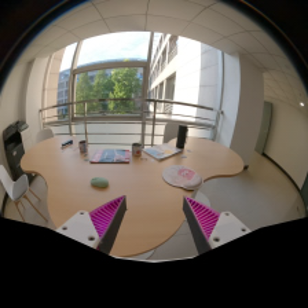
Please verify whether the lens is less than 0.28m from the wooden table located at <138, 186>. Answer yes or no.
No

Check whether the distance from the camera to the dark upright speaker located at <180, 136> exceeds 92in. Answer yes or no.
No

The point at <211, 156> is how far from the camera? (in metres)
Around 0.985m

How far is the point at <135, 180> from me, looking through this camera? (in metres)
Around 0.624m

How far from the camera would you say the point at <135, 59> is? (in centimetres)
Around 162.6cm

